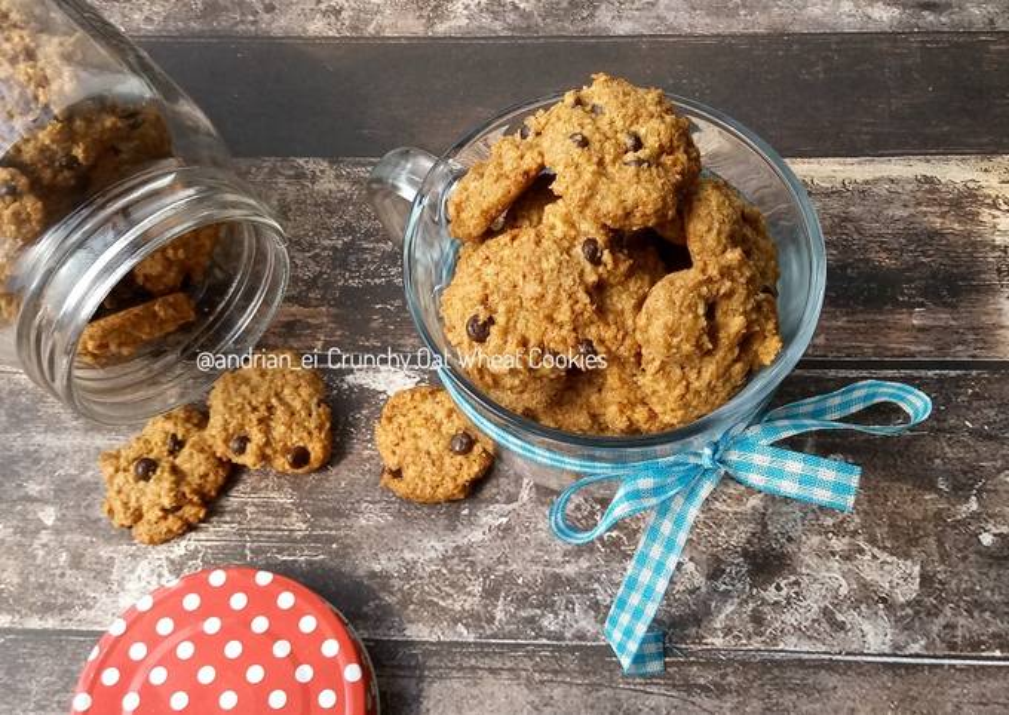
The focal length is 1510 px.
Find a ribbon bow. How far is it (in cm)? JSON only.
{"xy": [696, 482], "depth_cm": 38.0}
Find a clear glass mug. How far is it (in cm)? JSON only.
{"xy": [724, 156], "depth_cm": 38.6}
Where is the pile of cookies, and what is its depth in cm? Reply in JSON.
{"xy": [607, 270], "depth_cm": 34.1}
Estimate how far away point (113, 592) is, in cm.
40.5
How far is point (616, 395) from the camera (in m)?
0.348
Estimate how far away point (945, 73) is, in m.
0.457
